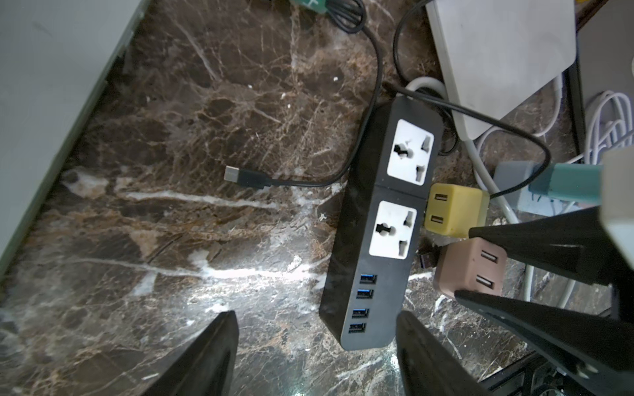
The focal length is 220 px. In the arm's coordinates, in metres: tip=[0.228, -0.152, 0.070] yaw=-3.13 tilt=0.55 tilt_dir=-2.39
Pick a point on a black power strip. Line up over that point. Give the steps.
Black power strip: at (385, 301)
Spot straight below the gripper: (277, 267)
Gap right in the image ≈ 0.067 m
Gap up in the image ≈ -0.022 m
Image right, in the arm's axes = (cos(yaw), sin(yaw)) = (cos(-3.13), sin(-3.13)) = (-1.000, -0.012)
Image up, in the arm's axes = (-sin(yaw), cos(yaw)) = (0.012, -1.000)
Move = gap right × image right + gap up × image up = 0.067 × (-1.000, -0.012) + (-0.022) × (0.012, -1.000) = (-0.067, 0.021) m
Goal = tip + move = (0.228, -0.152) + (-0.067, 0.021) = (0.161, -0.131) m
Length of the move = √((-0.067)² + 0.021²) = 0.070 m
Lined up before moving (within 0.02 m)? 0.070 ≥ 0.02, so no
